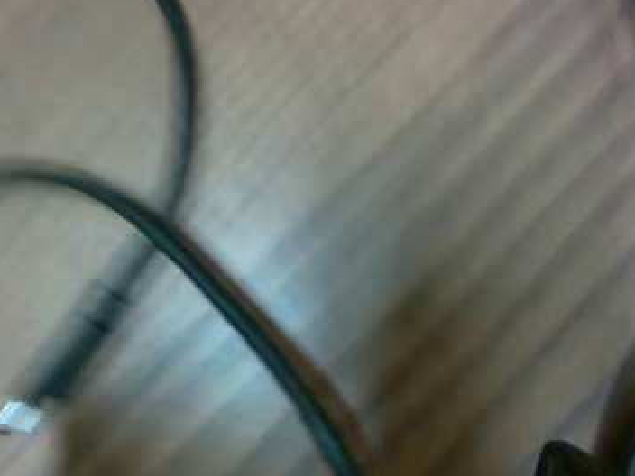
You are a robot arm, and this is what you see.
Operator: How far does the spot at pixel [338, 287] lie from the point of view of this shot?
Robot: About 12.6 centimeters
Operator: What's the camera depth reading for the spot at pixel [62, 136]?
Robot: About 13.4 centimeters
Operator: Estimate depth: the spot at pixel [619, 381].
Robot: About 12.0 centimeters
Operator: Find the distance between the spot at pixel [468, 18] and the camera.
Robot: About 13.3 centimeters
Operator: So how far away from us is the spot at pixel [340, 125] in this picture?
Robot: About 13.1 centimeters
